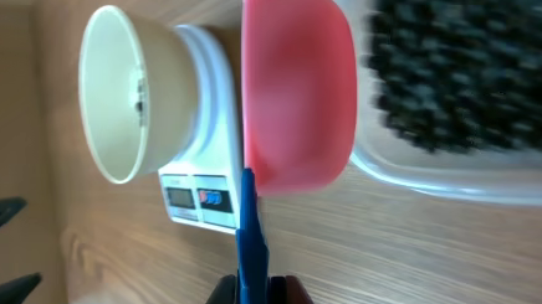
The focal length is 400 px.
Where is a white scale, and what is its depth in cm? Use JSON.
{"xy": [199, 178], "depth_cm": 43.1}
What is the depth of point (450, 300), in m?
0.256
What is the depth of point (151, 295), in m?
0.631
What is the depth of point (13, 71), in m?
1.002
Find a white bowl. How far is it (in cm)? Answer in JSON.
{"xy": [122, 119], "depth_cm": 46.0}
